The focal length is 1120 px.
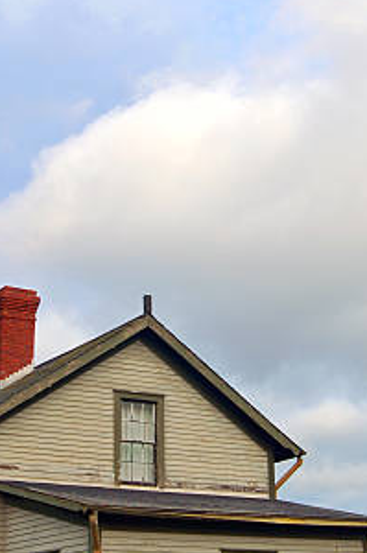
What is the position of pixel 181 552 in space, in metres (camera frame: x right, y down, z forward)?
(-0.03, 4.49, 18.11)

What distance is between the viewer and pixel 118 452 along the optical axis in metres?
21.9

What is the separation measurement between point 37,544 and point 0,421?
275cm

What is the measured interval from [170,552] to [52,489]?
2808 millimetres

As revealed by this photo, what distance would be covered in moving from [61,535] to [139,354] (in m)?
5.25

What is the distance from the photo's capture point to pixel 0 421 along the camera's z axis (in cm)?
2059

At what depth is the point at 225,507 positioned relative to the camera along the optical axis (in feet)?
63.0

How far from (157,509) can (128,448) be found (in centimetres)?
479

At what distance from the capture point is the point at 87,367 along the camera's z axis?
21.8 meters

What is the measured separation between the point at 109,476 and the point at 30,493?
10.3 feet

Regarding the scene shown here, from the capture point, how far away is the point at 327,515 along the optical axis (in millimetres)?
20238

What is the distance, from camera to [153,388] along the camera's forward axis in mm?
22479

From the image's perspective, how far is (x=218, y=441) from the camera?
23050 millimetres

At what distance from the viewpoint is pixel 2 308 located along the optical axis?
25.6 meters

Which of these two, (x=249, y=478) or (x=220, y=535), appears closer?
(x=220, y=535)

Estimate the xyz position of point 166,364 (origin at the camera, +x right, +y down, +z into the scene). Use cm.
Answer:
(-34, 179, 2274)

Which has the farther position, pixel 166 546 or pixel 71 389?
pixel 71 389

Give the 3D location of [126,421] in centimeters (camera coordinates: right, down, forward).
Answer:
(-114, 289, 2218)

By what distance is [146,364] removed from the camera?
22506 millimetres

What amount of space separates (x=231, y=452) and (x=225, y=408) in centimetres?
92
